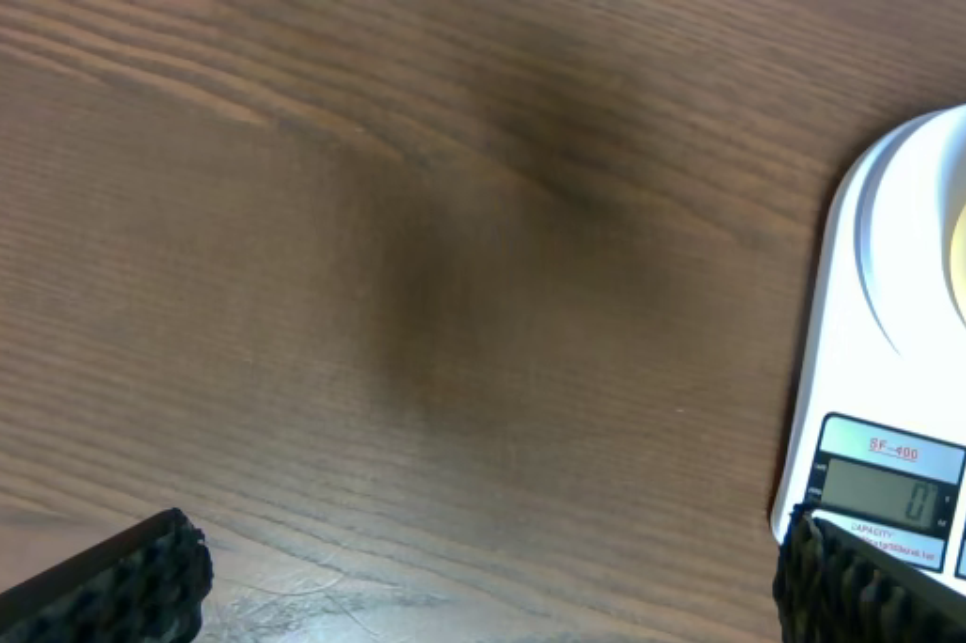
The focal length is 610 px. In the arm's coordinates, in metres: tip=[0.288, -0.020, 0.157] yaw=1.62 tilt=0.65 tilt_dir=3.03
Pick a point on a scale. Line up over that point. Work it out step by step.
Scale: pixel (938, 452)
Where the gripper would land: (446, 488)
Offset right in the image: about 0.209 m
Offset up in the image: about 0.016 m
Image right, in the arm's axes = (cos(yaw), sin(yaw)) = (cos(1.62), sin(1.62)) = (-0.049, 0.999)
Image up, in the arm's axes = (-sin(yaw), cos(yaw)) = (-0.999, -0.049)
Move = offset right * image right + offset up * image up = 0.209 * (-0.049, 0.999) + 0.016 * (-0.999, -0.049) = (-0.026, 0.208) m
New position = tip + move = (0.288, -0.020) + (-0.026, 0.208) = (0.262, 0.188) m
Length of the move = sqrt((-0.026)^2 + 0.208^2) = 0.210 m
Lined up to begin with (within 0.02 m)? 0.210 >= 0.02, so no
